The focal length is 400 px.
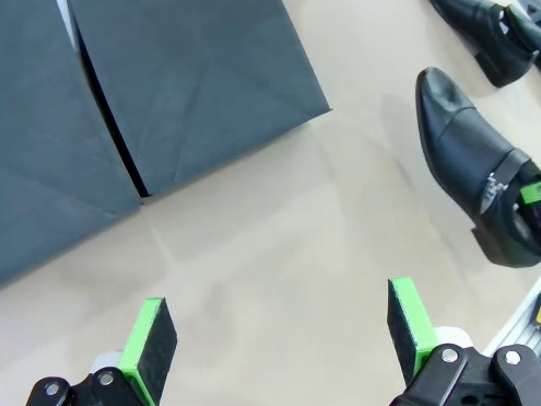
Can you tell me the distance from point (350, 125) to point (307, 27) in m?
0.154

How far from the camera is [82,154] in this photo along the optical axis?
0.316m

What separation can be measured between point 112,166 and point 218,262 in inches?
5.82

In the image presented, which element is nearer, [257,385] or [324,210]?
[257,385]

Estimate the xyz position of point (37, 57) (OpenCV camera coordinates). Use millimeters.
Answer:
(-209, -127, 295)

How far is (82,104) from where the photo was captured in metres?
0.314

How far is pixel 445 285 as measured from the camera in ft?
1.588

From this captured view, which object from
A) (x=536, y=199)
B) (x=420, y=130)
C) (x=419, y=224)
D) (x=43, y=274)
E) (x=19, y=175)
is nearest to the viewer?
(x=19, y=175)

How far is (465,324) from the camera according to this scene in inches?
18.92

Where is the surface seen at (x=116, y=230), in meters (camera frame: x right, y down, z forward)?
(-0.156, 0.029, 0.382)

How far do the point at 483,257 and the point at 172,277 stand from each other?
42.7 centimetres

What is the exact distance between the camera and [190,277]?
1.291ft

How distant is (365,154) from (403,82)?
0.147m

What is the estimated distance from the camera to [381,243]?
0.469 m

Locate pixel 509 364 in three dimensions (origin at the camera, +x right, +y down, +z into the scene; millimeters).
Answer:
(61, 42, 83)

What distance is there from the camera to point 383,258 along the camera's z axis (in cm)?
46.5

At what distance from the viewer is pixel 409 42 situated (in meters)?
0.571

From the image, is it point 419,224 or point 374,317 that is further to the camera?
point 419,224

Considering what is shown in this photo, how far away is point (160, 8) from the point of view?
0.342 meters

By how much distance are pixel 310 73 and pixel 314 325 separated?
0.897 ft

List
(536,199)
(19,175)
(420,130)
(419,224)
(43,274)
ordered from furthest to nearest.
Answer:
1. (419,224)
2. (420,130)
3. (536,199)
4. (43,274)
5. (19,175)

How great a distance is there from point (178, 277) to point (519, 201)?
15.29 inches
